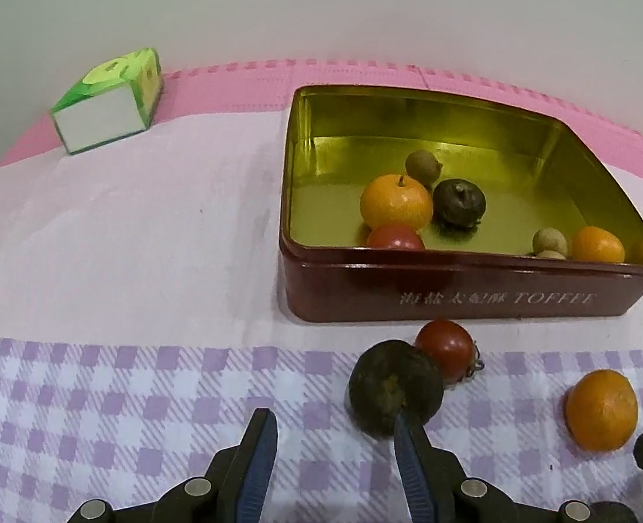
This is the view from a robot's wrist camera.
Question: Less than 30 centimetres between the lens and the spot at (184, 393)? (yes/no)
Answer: Yes

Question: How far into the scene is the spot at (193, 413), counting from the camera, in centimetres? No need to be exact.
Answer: Roughly 14 centimetres

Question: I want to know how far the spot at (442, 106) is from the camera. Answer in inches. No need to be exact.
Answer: Roughly 10 inches

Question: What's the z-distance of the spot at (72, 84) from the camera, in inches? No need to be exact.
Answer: Roughly 16 inches

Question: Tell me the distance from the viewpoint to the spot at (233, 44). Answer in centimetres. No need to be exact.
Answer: Roughly 41 centimetres

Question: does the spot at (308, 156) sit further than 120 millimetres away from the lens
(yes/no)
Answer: Yes

